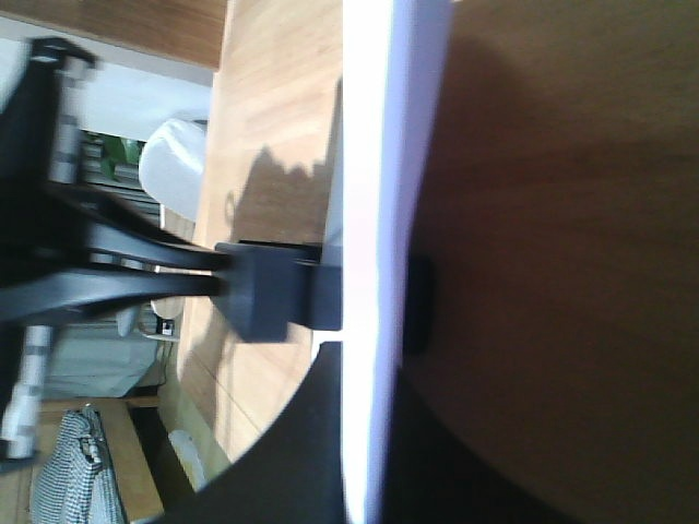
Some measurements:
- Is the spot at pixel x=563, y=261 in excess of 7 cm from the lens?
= yep
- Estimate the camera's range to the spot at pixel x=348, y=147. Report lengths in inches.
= 3.2
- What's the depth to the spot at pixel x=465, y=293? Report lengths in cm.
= 18.5
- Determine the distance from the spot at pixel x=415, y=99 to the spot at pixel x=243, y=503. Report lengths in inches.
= 2.2
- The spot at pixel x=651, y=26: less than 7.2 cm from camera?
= nope
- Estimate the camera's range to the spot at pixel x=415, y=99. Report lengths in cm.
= 7.7
